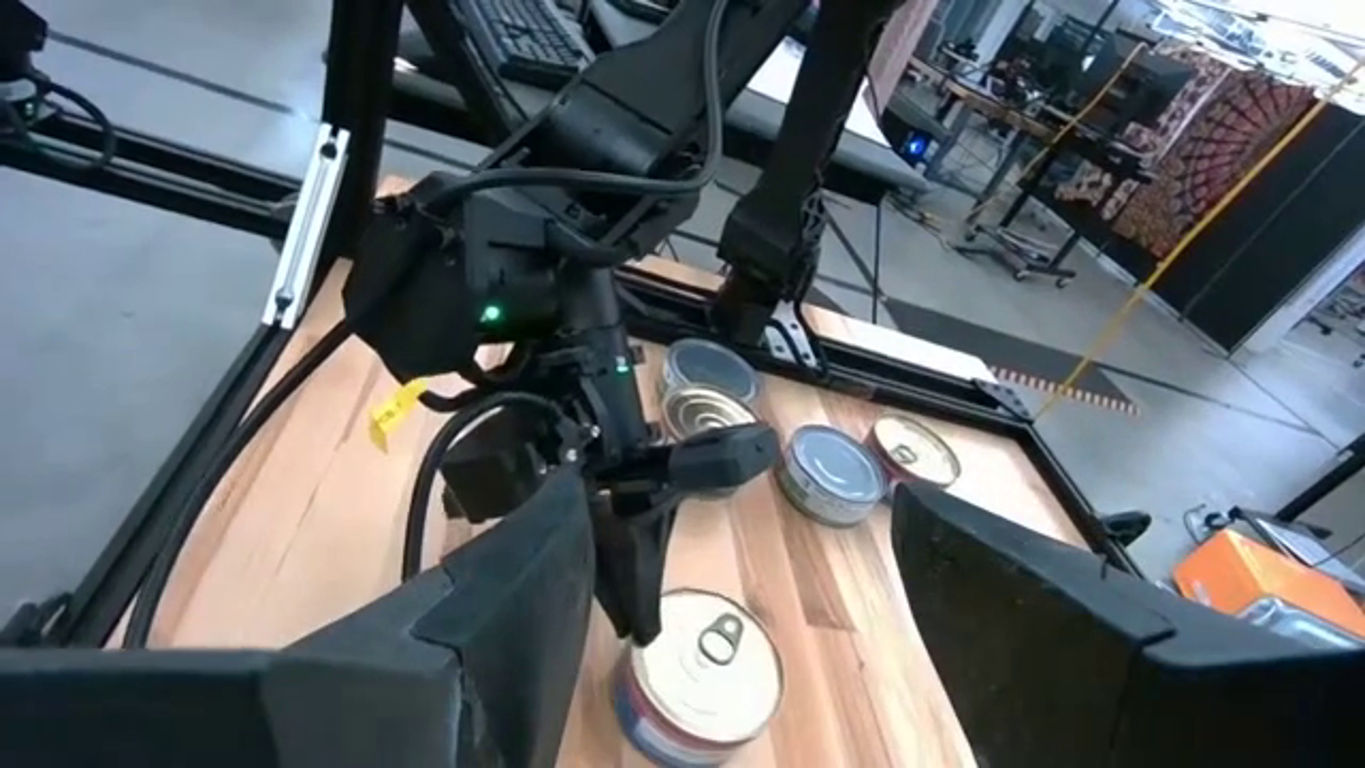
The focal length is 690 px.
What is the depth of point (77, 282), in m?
1.568
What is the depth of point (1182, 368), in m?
4.555
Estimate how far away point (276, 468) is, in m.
0.391
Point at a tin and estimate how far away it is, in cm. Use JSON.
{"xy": [694, 683], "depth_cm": 35.5}
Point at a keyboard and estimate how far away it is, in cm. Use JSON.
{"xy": [534, 50], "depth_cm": 90.8}
